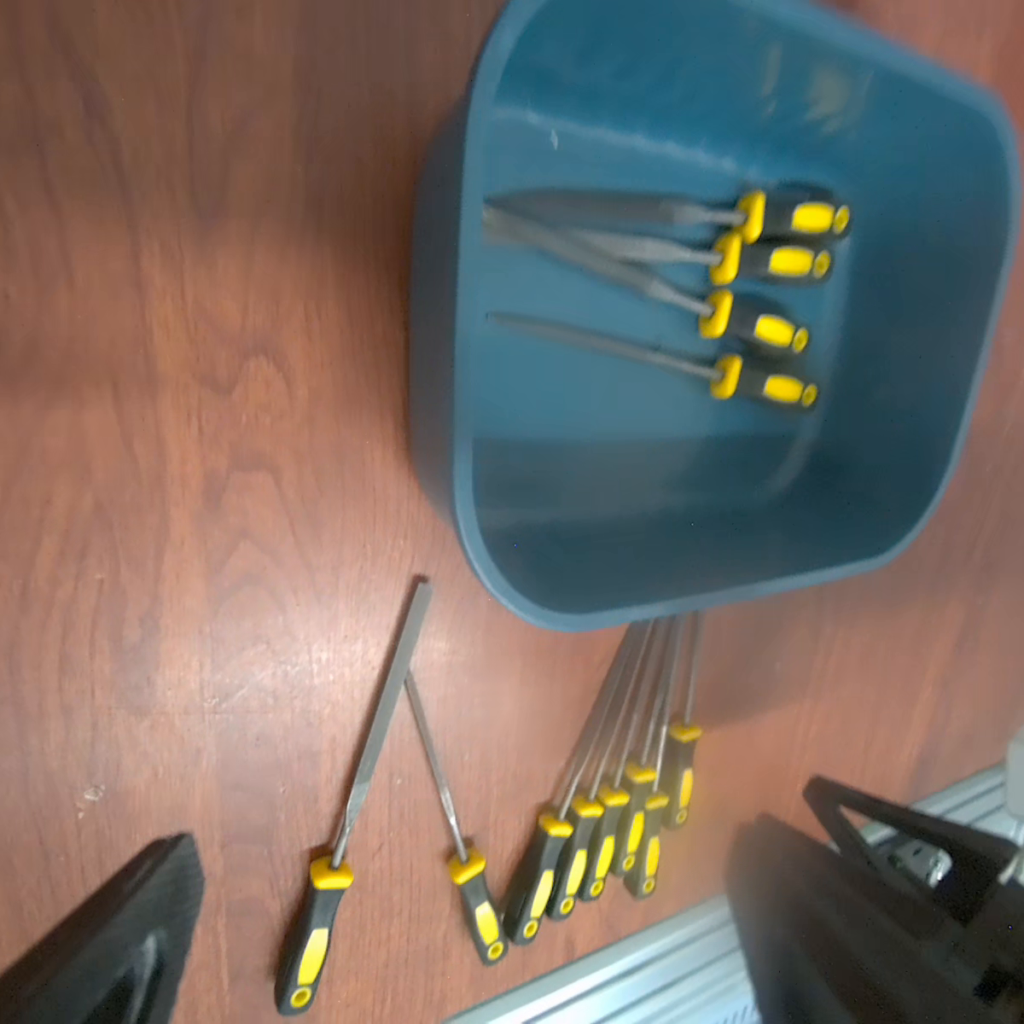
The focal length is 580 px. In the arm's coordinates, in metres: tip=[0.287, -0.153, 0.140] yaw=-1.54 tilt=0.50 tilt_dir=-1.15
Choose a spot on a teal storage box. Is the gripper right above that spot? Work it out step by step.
Teal storage box: at (631, 499)
Spot straight below the gripper: (305, 581)
Offset right in the image ≈ 0.143 m
Offset up in the image ≈ 0.014 m
Image right, in the arm's axes = (cos(yaw), sin(yaw)) = (cos(-1.54), sin(-1.54)) = (0.031, -1.000)
Image up, in the arm's axes = (-sin(yaw), cos(yaw)) = (1.000, 0.031)
Move = offset right · image right + offset up · image up = 0.143 · (0.031, -1.000) + 0.014 · (1.000, 0.031) = (0.018, -0.143) m
Target = tip + move = (0.287, -0.153) + (0.018, -0.143) = (0.305, -0.296) m
Length of the move = √(0.018² + (-0.143)²) = 0.144 m
Lined up (within 0.02 m)? 0.144 ≥ 0.02, so no
